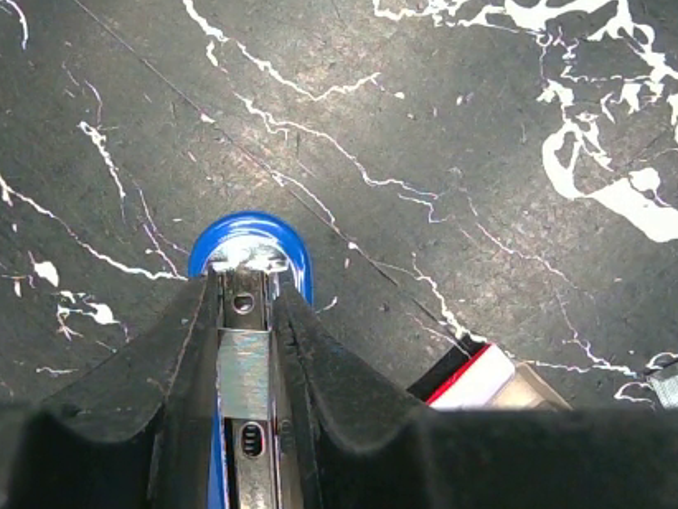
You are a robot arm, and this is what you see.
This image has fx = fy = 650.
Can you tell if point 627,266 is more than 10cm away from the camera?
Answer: Yes
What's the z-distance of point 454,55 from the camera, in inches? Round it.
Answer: Close to 8in.
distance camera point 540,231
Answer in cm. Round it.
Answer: That's 20cm.
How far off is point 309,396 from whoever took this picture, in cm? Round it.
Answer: It's 8cm away.
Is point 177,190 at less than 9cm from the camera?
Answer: No
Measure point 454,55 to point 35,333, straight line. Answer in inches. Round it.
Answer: That's roughly 6in.
